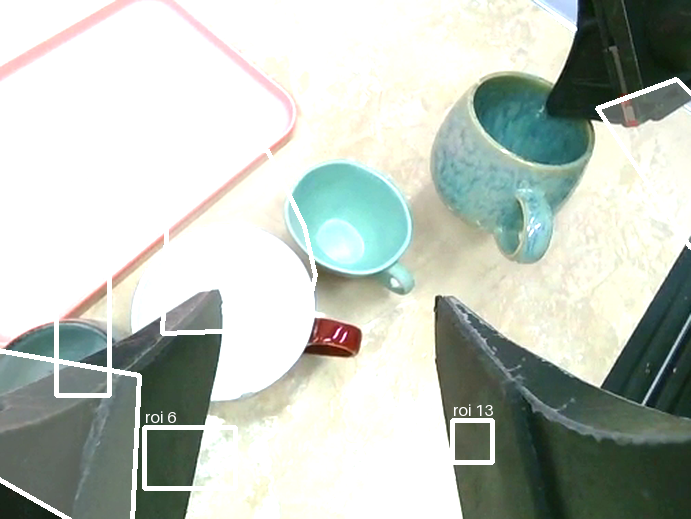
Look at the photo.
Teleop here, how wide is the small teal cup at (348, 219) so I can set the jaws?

~96 mm

